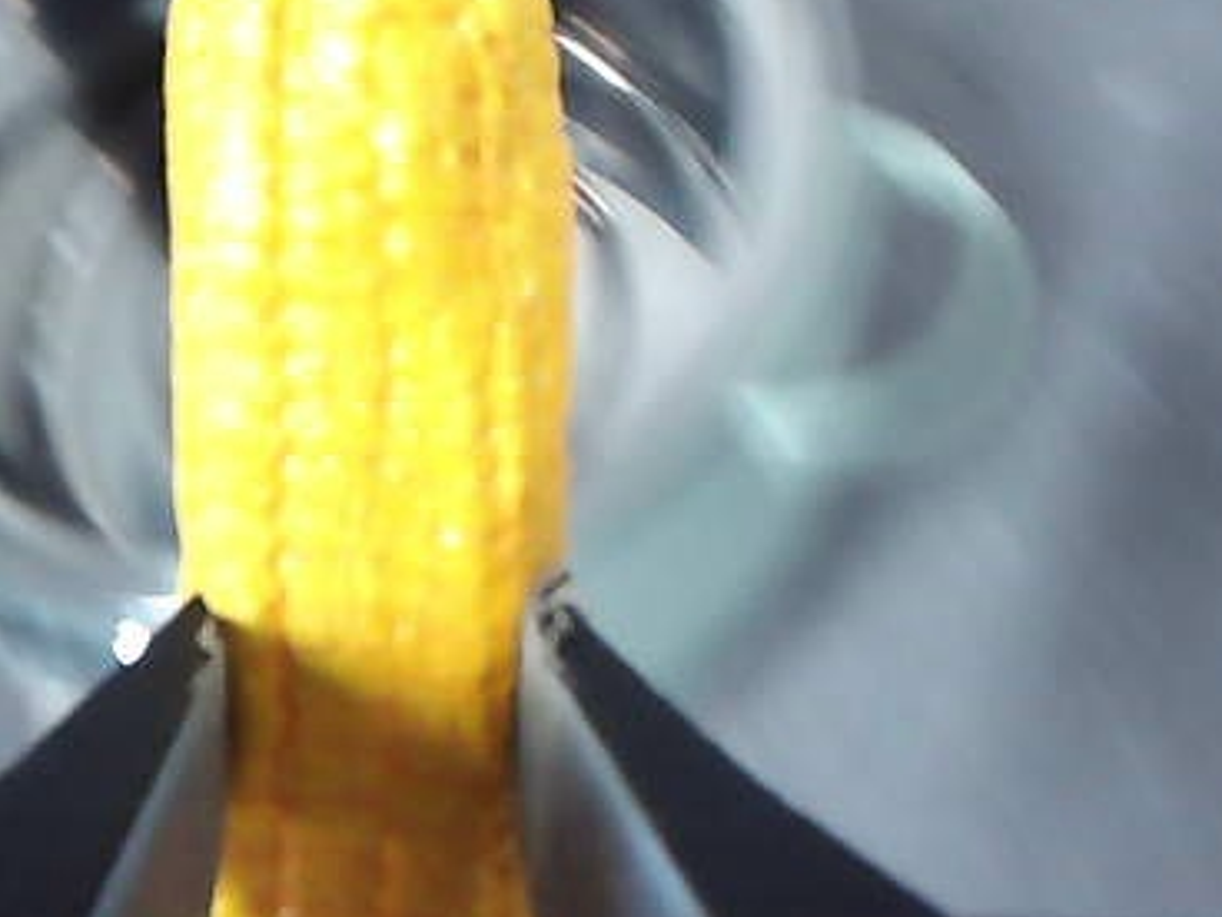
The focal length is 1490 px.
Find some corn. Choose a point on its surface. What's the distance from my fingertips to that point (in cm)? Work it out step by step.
Where the fingertips would meet: pixel (403, 703), depth: about 12.3 cm
Corn: pixel (370, 164), depth: about 11.5 cm
Ahead = object depth - fingertip depth = 11.5 - 12.3 = -0.8 cm
Right of the fingertips: about -0.3 cm
Down from the fingertips: about -4.3 cm
Total distance = sqrt(ahead^2 + right^2 + down^2) = sqrt((-0.8)^2 + (-0.3)^2 + (-4.3)^2) = 4.4 cm
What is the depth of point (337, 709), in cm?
12.0
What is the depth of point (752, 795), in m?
0.096
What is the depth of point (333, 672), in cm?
12.0
